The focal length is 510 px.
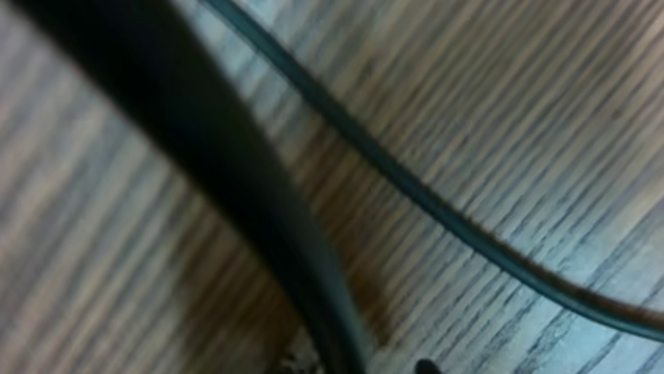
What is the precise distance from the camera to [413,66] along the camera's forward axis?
0.098m

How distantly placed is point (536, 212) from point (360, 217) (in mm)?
37

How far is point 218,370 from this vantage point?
113mm

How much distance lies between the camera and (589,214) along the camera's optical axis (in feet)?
0.338

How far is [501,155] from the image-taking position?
0.101 metres

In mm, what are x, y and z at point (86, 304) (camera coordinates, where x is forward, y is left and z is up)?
(111, 52, -25)

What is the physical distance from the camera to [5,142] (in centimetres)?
10.4

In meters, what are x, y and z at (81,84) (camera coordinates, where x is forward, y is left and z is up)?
(0.101, 0.048, 0.020)

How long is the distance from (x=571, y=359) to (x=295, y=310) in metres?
0.063

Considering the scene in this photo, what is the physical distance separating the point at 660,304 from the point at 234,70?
10.4 cm

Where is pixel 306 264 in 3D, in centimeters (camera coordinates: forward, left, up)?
(10.4, 0.5, -1.6)

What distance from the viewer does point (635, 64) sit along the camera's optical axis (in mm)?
96

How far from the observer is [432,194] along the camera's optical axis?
0.103 meters

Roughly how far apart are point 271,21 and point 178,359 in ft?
0.245

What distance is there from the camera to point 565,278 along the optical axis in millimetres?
106

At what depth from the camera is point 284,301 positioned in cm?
10.9

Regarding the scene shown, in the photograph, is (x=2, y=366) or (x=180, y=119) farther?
(x=2, y=366)

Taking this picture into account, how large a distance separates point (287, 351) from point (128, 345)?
3.5 cm
